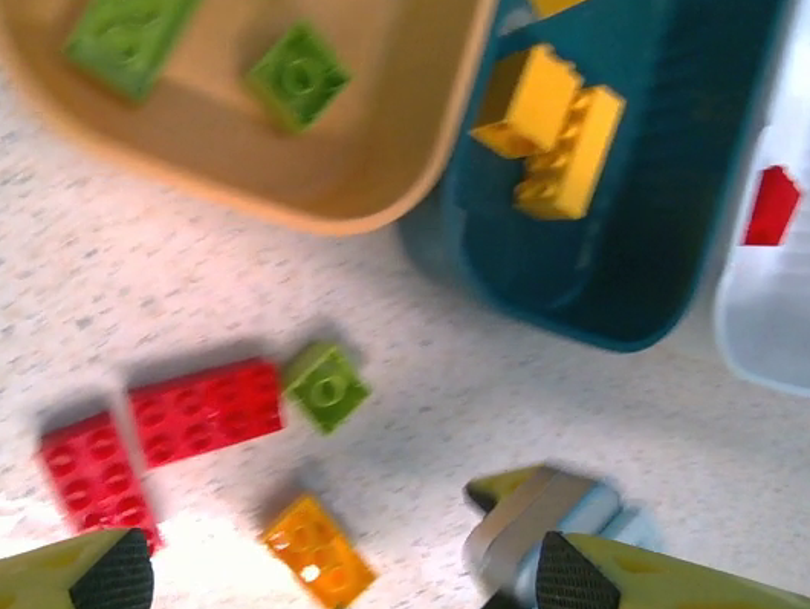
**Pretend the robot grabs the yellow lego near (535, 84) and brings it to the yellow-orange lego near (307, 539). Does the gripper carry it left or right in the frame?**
left

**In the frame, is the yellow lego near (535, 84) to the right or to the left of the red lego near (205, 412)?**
right

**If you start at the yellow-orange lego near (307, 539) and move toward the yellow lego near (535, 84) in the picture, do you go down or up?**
up

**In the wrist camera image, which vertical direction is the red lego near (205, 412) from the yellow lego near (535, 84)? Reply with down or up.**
down

